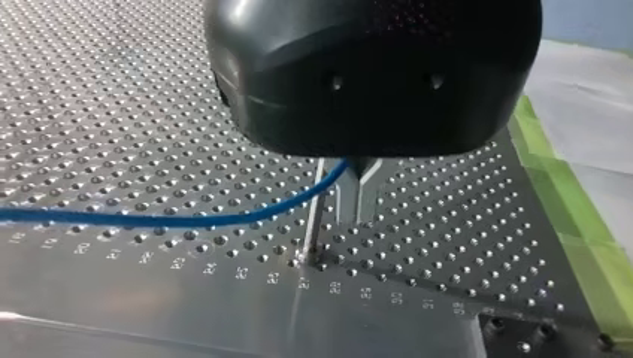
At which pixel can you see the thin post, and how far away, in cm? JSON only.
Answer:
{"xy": [318, 214], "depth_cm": 28.2}

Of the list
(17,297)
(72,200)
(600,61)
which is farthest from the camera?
(600,61)

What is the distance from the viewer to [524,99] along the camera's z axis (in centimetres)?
56.3

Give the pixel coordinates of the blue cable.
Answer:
(185, 220)

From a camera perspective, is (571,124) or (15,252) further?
(571,124)

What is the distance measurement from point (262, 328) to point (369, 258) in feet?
0.303

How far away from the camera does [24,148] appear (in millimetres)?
349

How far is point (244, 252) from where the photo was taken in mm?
300

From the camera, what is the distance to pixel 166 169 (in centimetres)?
35.5

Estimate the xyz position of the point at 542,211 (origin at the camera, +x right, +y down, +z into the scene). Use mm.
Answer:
(188, 15, 387)

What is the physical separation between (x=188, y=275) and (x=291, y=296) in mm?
65

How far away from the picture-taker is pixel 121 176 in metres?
0.341

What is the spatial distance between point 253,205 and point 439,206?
0.151 metres

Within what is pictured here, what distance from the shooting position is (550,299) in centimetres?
30.9

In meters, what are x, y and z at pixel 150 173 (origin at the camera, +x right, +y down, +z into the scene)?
(-0.131, -0.015, 0.348)

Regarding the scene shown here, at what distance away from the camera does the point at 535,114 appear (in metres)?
0.534

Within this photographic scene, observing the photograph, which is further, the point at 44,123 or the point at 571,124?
the point at 571,124

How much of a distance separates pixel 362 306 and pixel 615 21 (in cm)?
88.8

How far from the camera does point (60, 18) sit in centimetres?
54.2
